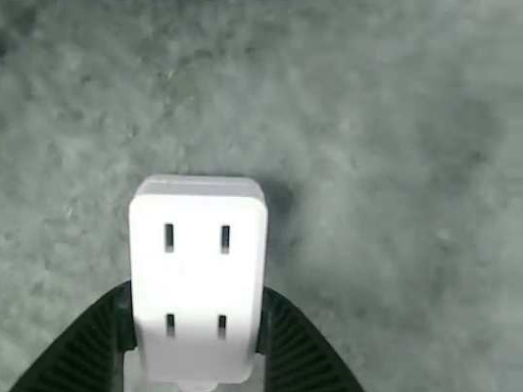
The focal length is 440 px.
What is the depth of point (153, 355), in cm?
11.6
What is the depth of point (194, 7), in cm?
10.8
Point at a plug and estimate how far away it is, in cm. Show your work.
Position in the image: (197, 227)
Opposite edges: (131, 284), (262, 284)
Size in the image = 262 − 131 = 131 px
True size ≈ 3.2 cm
Distance from the camera = focal length × true size ÷ size in the image = 440 × 3.2 ÷ 131 = 10.7 cm
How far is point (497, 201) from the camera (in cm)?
12.7
